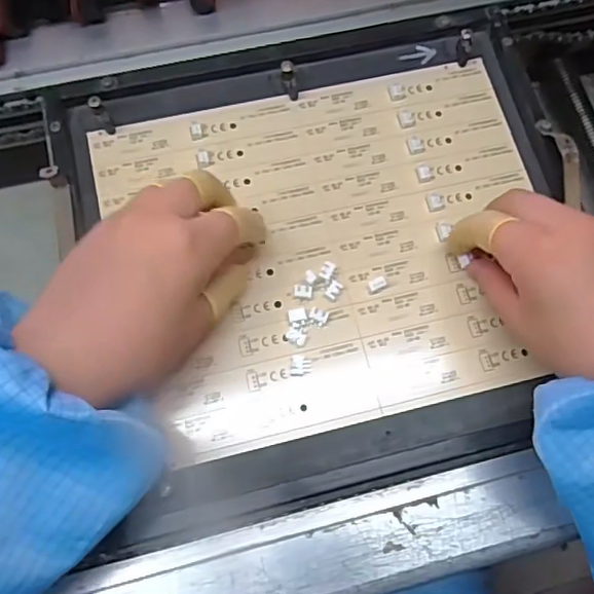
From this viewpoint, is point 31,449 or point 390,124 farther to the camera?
point 390,124

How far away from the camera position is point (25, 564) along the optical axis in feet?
0.774

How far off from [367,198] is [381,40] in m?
0.114

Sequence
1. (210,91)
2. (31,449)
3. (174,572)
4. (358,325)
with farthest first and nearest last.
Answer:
(210,91) > (358,325) > (174,572) > (31,449)

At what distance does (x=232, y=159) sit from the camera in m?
0.367

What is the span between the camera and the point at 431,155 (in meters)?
0.373

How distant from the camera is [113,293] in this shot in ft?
0.814

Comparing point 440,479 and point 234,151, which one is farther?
point 234,151

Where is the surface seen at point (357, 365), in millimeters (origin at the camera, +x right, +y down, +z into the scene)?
(34, 38, 335)

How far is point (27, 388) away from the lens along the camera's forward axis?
20.7 cm

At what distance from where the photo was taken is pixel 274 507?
12.36 inches

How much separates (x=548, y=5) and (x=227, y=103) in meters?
0.235

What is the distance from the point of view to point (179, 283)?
0.256m

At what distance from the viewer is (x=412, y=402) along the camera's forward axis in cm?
32.9

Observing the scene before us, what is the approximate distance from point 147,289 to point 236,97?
183mm

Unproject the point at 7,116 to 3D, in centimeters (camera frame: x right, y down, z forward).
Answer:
(-18.4, -11.5, 37.9)

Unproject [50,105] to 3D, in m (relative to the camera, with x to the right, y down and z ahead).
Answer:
(-0.150, -0.117, 0.364)

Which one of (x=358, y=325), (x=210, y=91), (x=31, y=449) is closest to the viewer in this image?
(x=31, y=449)

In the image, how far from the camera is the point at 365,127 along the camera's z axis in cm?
37.7

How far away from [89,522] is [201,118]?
24.2 cm

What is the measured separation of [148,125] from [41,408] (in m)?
0.219

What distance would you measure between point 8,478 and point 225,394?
4.84 inches

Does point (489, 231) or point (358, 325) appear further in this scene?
point (358, 325)
